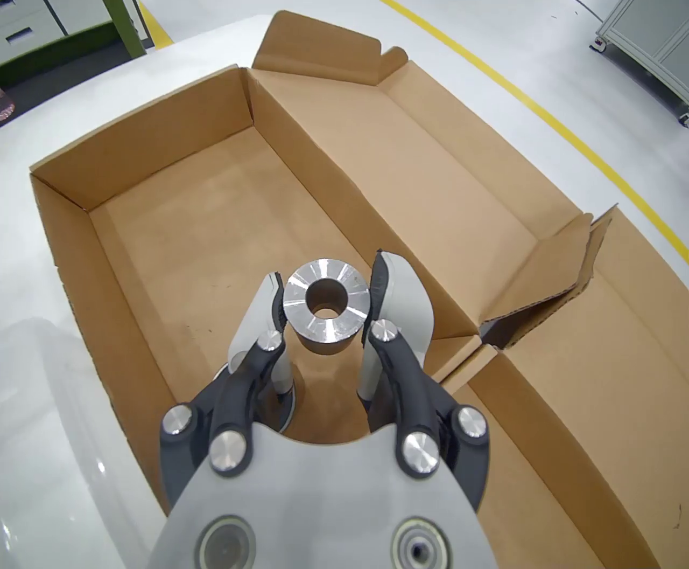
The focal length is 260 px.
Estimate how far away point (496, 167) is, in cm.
30.5
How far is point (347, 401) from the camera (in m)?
0.206
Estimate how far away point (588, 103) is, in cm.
130.1
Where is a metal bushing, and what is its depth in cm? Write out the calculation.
Location: (353, 297)
Edge pixels: (302, 266), (352, 339)
Size in pixels = √((352 − 302)² + (339 − 266)²) = 88 px
Physical size ≈ 4.0 cm
Distance = focal length × physical size / size in pixels = 260 × 4.0 / 88 = 11.8 cm
